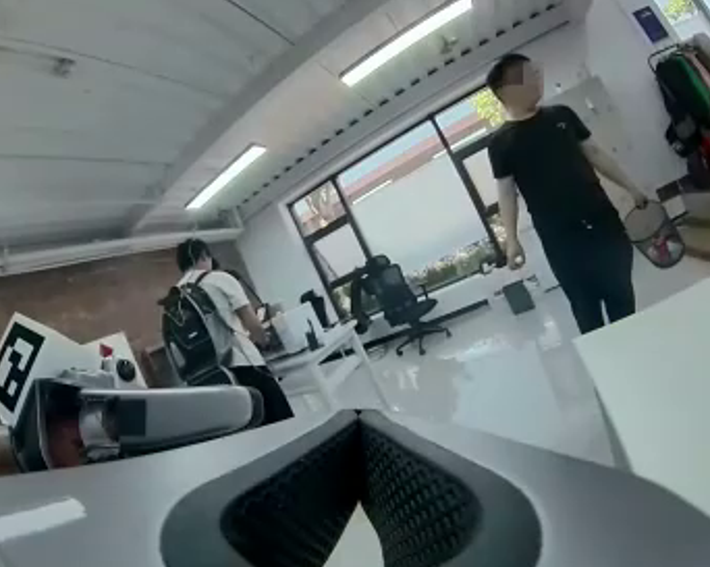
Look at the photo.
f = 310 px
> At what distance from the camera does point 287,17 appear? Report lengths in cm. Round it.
Roughly 170 centimetres.
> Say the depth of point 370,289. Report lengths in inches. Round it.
Roughly 151 inches from the viewpoint.
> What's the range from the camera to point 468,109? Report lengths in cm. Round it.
Point 468,109 sits about 349 centimetres away.
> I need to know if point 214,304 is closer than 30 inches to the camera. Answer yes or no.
No.
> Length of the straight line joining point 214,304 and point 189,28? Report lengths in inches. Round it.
That's roughly 67 inches.
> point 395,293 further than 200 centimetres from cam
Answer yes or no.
Yes.
